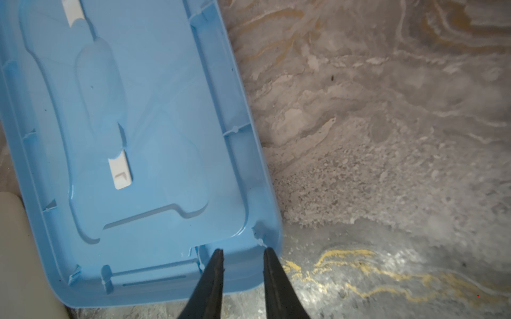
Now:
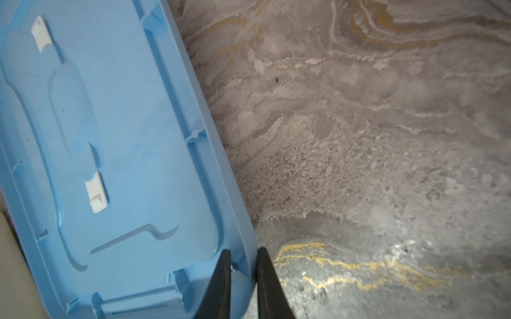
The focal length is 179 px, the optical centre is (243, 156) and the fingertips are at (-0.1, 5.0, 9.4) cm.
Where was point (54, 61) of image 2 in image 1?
[85, 37]
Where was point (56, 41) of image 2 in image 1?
[89, 17]
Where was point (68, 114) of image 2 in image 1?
[95, 92]
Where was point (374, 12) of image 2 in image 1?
[449, 13]
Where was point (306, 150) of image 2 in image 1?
[360, 154]
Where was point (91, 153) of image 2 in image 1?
[119, 133]
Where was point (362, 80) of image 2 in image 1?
[429, 83]
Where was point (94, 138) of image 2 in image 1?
[122, 119]
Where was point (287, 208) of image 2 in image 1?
[334, 212]
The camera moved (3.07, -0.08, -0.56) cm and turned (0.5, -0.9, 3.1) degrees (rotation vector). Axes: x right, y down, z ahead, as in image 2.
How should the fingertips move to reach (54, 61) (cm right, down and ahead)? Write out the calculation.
Match in image 1: (85, 37)
Lens distortion: small
With the camera's turn undone = (85, 37) rotated by (-0.5, 0.9, -3.1) degrees = (85, 49)
Shift in x = 85 - 54 = 31 px
Pixels from centre = 85 - 243 = -158 px
Depth = (focal length × move right - pixels from centre × move ahead) / shift = (179 × 3.07 - (-158) × (-0.56)) / 31 = (549.53 - 88.48) / 31 = 461.05 / 31 = 14.9 cm
Right of the camera ≈ -15.8 cm
Down from the camera ≈ -7.5 cm
From the fingertips = (right, down, depth) - fingertips = (-15.8, -7.5, 14.9) - (-0.1, 5.0, 9.4) = (-15.7, -12.5, 5.5) cm
Is that point where the fingertips would close? no
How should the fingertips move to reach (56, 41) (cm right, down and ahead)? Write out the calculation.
Match in image 1: (89, 17)
Lens distortion: small
With the camera's turn undone = (89, 17) rotated by (-0.5, 0.9, -3.1) degrees = (88, 30)
Shift in x = 88 - 56 = 32 px
Pixels from centre = 88 - 243 = -155 px
Depth = (focal length × move right - pixels from centre × move ahead) / shift = (179 × 3.07 - (-155) × (-0.56)) / 32 = (549.53 - 86.8) / 32 = 462.73 / 32 = 14.5 cm
Right of the camera ≈ -15.2 cm
Down from the camera ≈ -8.8 cm
From the fingertips = (right, down, depth) - fingertips = (-15.2, -8.8, 14.5) - (-0.1, 5.0, 9.4) = (-15.1, -13.8, 5.1) cm
Is that point where the fingertips would close? no
